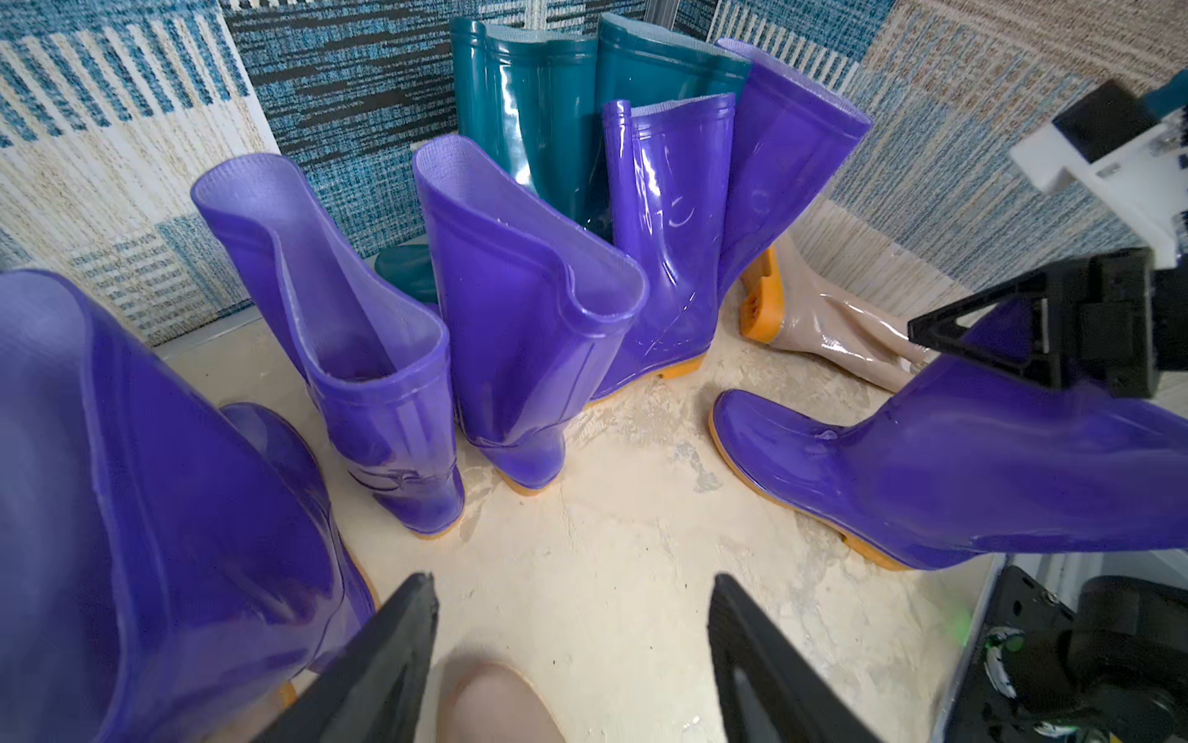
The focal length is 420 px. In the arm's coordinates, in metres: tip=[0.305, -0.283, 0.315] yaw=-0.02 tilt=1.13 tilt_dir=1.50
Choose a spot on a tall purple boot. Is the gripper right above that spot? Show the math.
Tall purple boot: at (183, 584)
Going straight down, the gripper lands at: (528, 674)
Error right in the picture ~ -0.116 m
Error up in the picture ~ 0.010 m
Picture right, in the arm's axes = (cos(yaw), sin(yaw)) = (cos(-0.02), sin(-0.02)) = (1.000, -0.020)
Picture up, in the arm's axes = (-sin(yaw), cos(yaw)) = (0.020, 1.000)
Move = error right * picture right + error up * picture up = -0.116 * (1.000, -0.020) + 0.010 * (0.020, 1.000) = (-0.116, 0.012) m
Goal = tip + move = (0.305, -0.283) + (-0.116, 0.012) = (0.189, -0.271) m
Length of the move = sqrt((-0.116)**2 + 0.012**2) = 0.117 m
Lined up (within 0.02 m)? 0.117 >= 0.02, so no
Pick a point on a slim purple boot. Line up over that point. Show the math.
Slim purple boot: at (666, 140)
Going straight down, the gripper lands at: (528, 674)
Error right in the picture ~ 0.094 m
Error up in the picture ~ 0.370 m
Picture right, in the arm's axes = (cos(yaw), sin(yaw)) = (cos(-0.02), sin(-0.02)) = (1.000, -0.020)
Picture up, in the arm's axes = (-sin(yaw), cos(yaw)) = (0.020, 1.000)
Move = error right * picture right + error up * picture up = 0.094 * (1.000, -0.020) + 0.370 * (0.020, 1.000) = (0.101, 0.368) m
Goal = tip + move = (0.305, -0.283) + (0.101, 0.368) = (0.406, 0.085) m
Length of the move = sqrt(0.101**2 + 0.368**2) = 0.382 m
Lined up already (within 0.02 m)? 0.382 >= 0.02, so no
